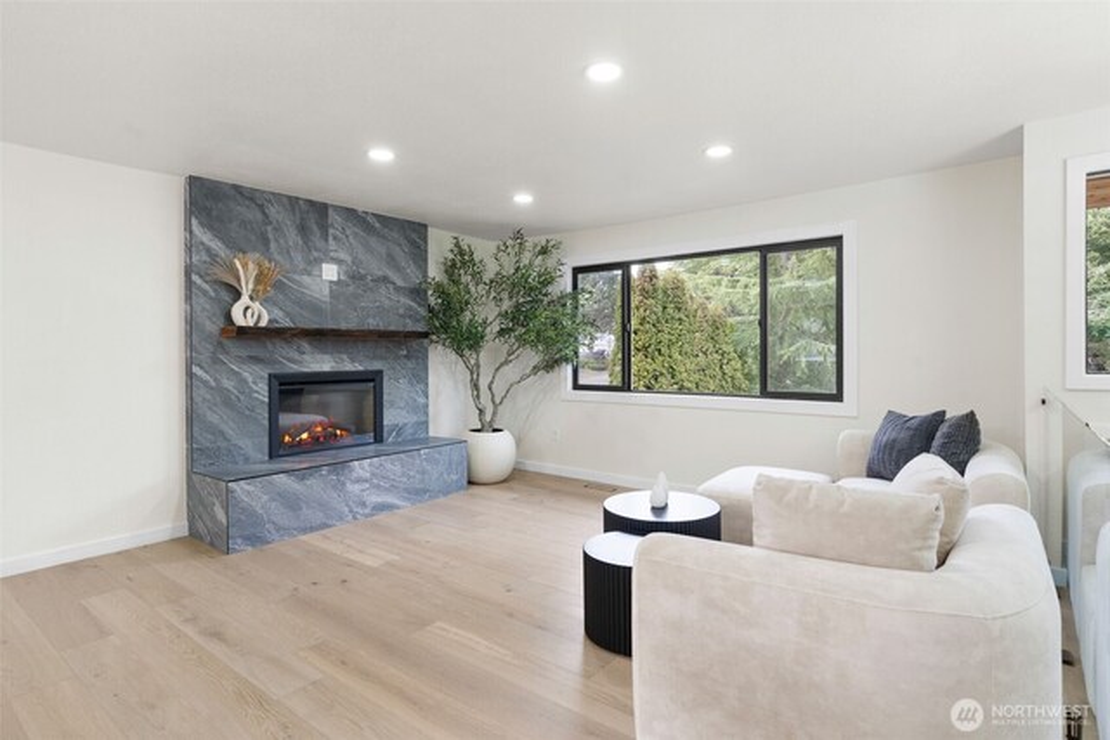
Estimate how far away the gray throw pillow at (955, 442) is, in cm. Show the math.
Endpoints: (975, 412), (944, 461)
True span ≈ 30.5 cm
Span in the image = sqrt((975 - 944)^2 + (461 - 412)^2) = 58 px
Focal length ≈ 590 px
Distance = focal length * true span / span in the image = 590 * 30.5 / 58 = 310.3 cm
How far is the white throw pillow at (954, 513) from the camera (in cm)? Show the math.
Endpoints: (906, 463), (954, 546)
True span ≈ 26.9 cm
Span in the image = sqrt((954 - 906)^2 + (546 - 463)^2) = 96 px
Distance = focal length * true span / span in the image = 590 * 26.9 / 96 = 165.3 cm
